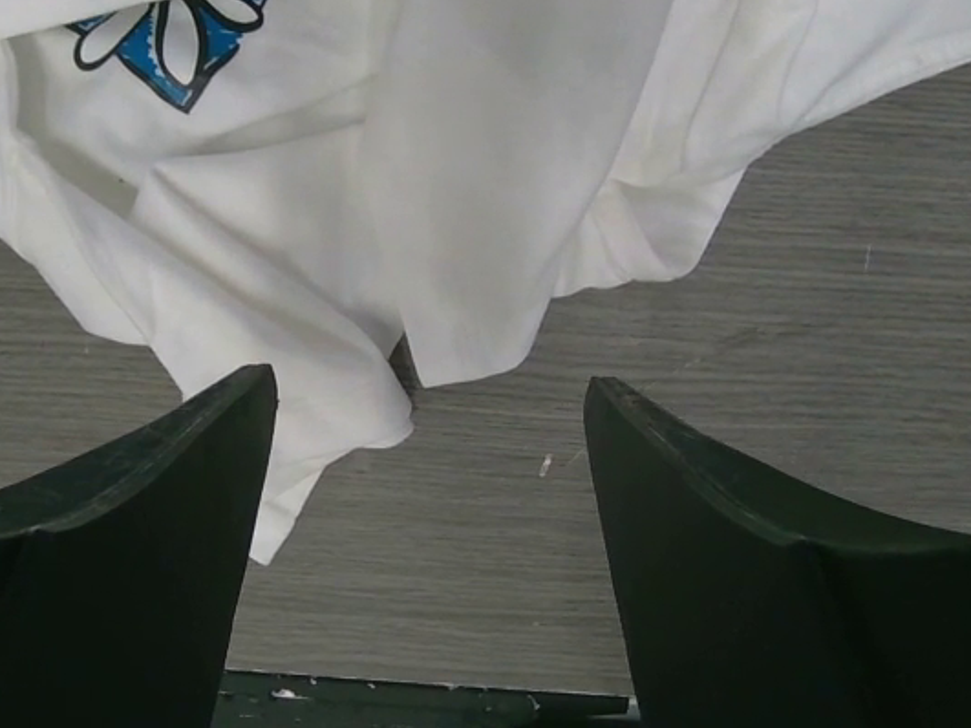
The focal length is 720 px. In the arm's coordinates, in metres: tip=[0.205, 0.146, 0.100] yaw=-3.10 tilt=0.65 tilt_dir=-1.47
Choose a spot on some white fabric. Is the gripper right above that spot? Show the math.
White fabric: at (507, 88)
Spot straight below the gripper: (439, 320)
Error right in the picture ≈ 0.018 m
Error up in the picture ≈ 0.064 m
Picture right, in the arm's axes = (cos(yaw), sin(yaw)) = (cos(-3.10), sin(-3.10)) = (-0.999, -0.042)
Picture up, in the arm's axes = (-sin(yaw), cos(yaw)) = (0.042, -0.999)
Move = error right * picture right + error up * picture up = 0.018 * (-0.999, -0.042) + 0.064 * (0.042, -0.999) = (-0.015, -0.065) m
New position = tip + move = (0.205, 0.146) + (-0.015, -0.065) = (0.190, 0.081) m
Length of the move = sqrt((-0.015)^2 + (-0.065)^2) = 0.067 m
Lined up (within 0.02 m)? 0.067 >= 0.02, so no
